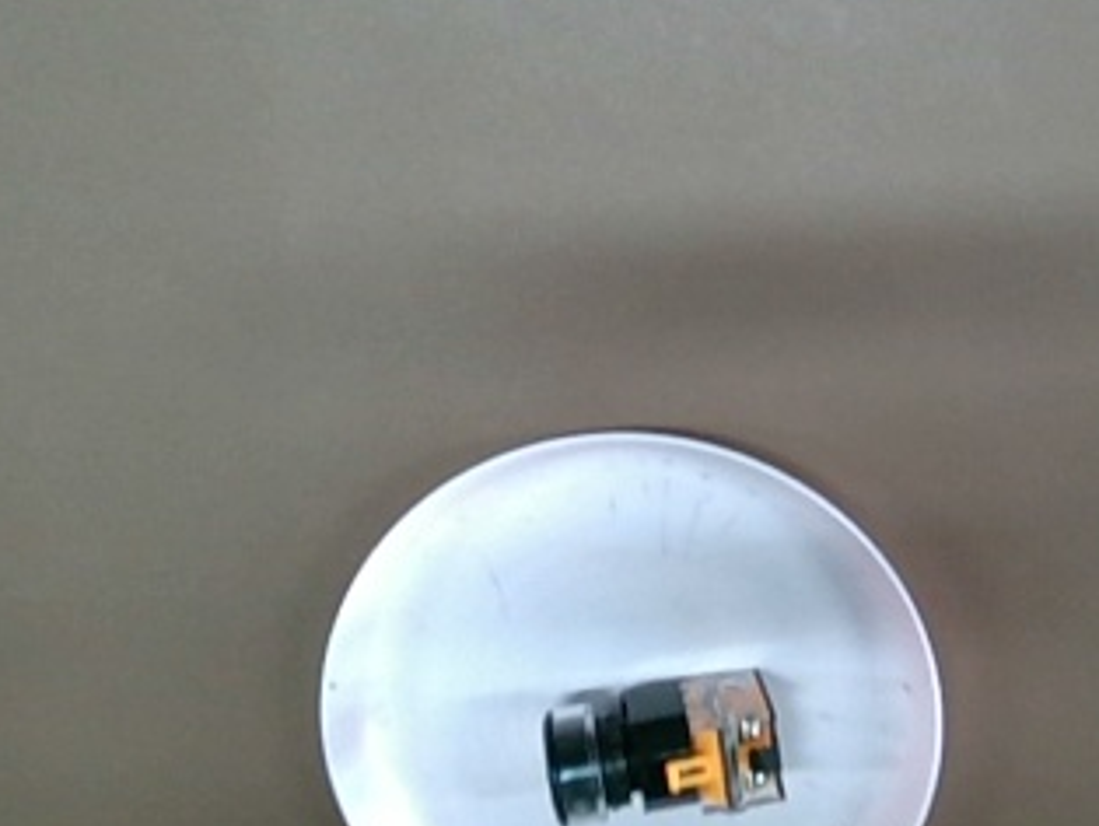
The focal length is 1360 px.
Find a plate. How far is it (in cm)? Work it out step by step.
Position in the image: (586, 558)
Edge pixels: (323, 715), (939, 715)
Span in the image = 939 - 323 = 616 px
True span ≈ 18.4 cm
Depth = focal length · true span / span in the image = 1360 · 18.4 / 616 = 40.6 cm
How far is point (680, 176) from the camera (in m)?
0.38
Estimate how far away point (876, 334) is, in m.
0.39
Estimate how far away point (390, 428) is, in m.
0.40
